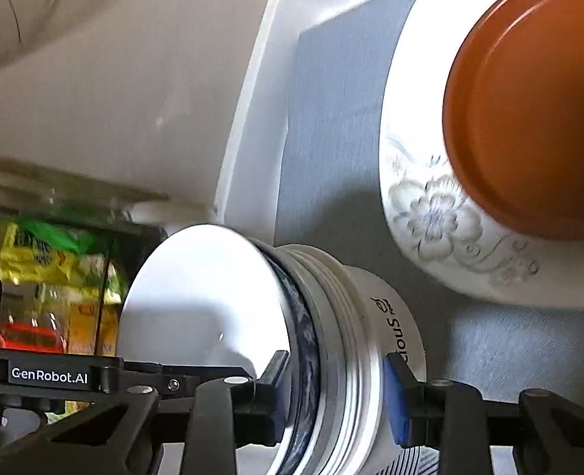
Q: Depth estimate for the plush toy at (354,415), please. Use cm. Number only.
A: no plush toy in this image
Q: Give the pixel coordinates of a plate.
A: (429,215)
